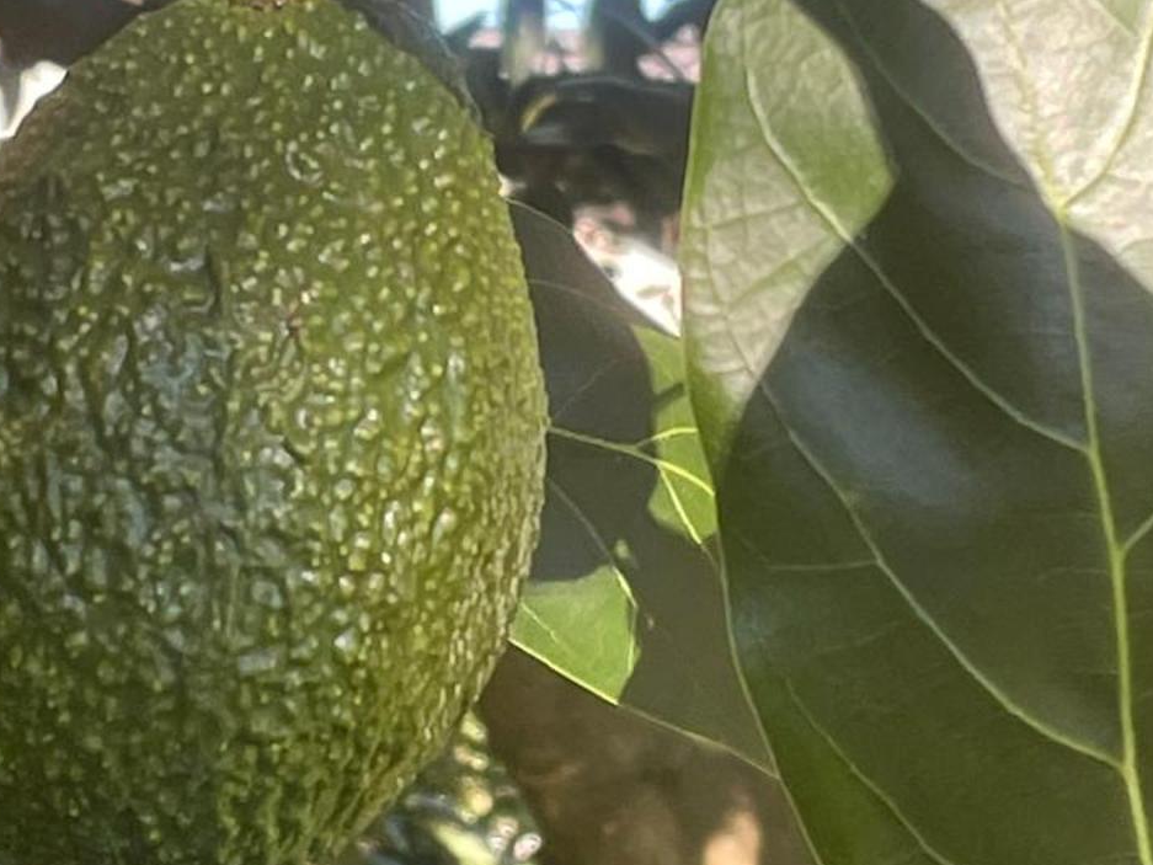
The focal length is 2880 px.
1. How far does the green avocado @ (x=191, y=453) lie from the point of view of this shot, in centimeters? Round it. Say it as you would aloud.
Thirty-two centimetres.
